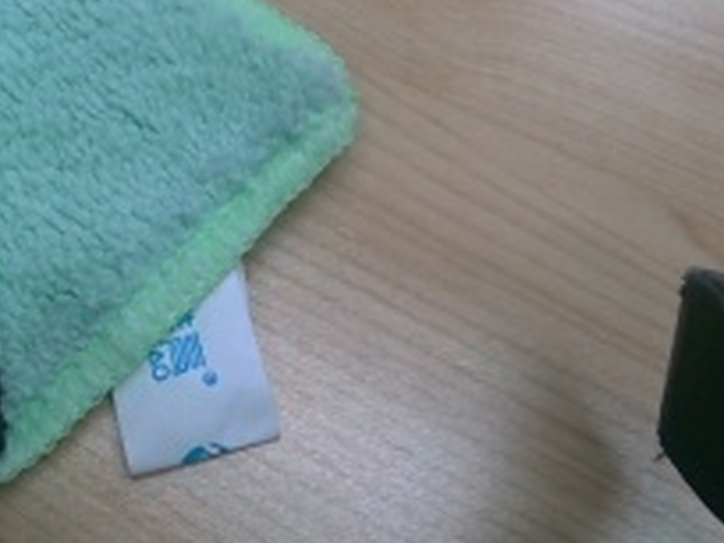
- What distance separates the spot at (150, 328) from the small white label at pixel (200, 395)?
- approx. 1.2 cm
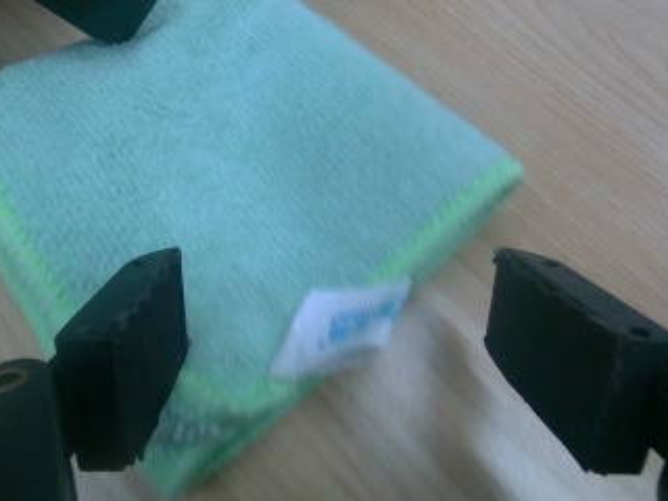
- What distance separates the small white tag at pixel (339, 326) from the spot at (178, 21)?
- approx. 10.7 cm
